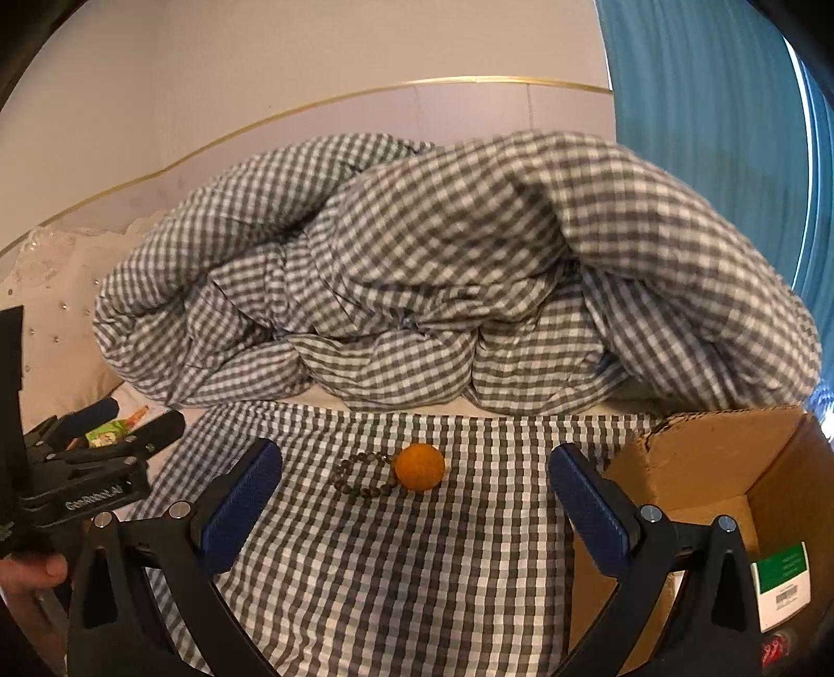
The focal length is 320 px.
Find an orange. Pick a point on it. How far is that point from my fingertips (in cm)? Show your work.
Where the fingertips would meet: pixel (419, 438), depth ≈ 12.9 cm
Orange: pixel (419, 467), depth ≈ 33.2 cm
Ahead = object depth - fingertip depth = 33.2 - 12.9 = 20.3 cm
Right of the fingertips ≈ 0.2 cm
Down from the fingertips ≈ 9.1 cm
Straight-line distance = sqrt(ahead^2 + right^2 + down^2) = sqrt(20.3^2 + 0.2^2 + 9.1^2) = 22.2 cm
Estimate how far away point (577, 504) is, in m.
0.09
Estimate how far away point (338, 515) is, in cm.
32.2
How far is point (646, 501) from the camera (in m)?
0.15
